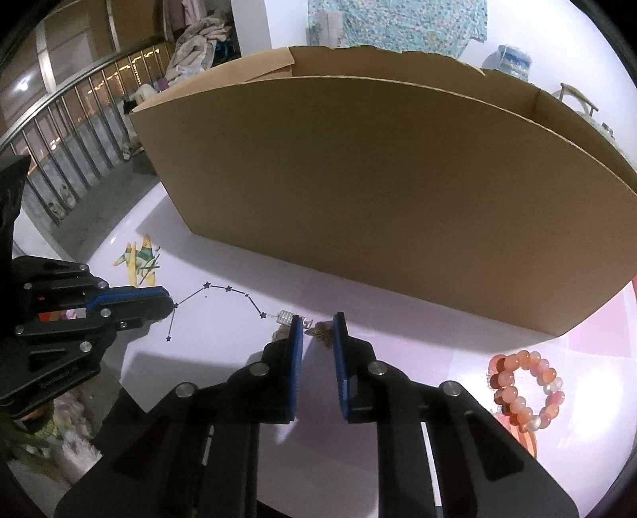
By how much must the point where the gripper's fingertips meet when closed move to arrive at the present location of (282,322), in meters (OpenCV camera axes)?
(-0.020, -0.003, 0.006)

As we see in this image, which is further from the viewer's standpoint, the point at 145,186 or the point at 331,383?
the point at 145,186

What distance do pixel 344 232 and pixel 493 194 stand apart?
6.7cm

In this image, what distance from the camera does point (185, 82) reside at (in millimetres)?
122

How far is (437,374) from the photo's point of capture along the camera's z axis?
108mm

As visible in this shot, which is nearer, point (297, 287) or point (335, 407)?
point (335, 407)

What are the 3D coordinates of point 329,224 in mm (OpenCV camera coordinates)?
(6, -18, 110)

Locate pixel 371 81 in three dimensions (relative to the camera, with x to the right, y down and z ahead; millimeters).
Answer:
(15, -48, 51)

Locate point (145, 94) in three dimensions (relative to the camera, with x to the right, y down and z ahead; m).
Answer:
(-1.154, -1.139, 1.049)

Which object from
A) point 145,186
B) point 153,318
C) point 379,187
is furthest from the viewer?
point 145,186

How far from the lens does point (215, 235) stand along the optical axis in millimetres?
170

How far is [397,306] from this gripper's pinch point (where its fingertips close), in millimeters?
47

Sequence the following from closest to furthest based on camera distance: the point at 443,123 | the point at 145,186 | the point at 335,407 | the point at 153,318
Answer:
the point at 443,123, the point at 335,407, the point at 153,318, the point at 145,186

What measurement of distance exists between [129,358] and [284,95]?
0.590 ft

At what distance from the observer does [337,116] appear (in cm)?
6.5

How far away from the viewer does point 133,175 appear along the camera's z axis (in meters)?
1.36

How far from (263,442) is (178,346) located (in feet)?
0.26

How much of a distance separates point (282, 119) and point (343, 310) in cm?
10.2

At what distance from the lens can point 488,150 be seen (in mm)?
52

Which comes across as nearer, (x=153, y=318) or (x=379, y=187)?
(x=379, y=187)

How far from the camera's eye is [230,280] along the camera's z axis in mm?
155

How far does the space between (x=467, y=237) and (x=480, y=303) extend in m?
0.05

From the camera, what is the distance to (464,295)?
112 mm

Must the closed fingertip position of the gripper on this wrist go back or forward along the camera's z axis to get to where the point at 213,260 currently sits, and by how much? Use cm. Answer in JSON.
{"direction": "forward", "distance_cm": 3.8}

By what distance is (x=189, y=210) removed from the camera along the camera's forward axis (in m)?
0.15

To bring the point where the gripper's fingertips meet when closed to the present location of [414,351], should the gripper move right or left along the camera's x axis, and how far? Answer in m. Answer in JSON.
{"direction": "right", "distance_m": 0.051}

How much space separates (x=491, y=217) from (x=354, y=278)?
8.7cm
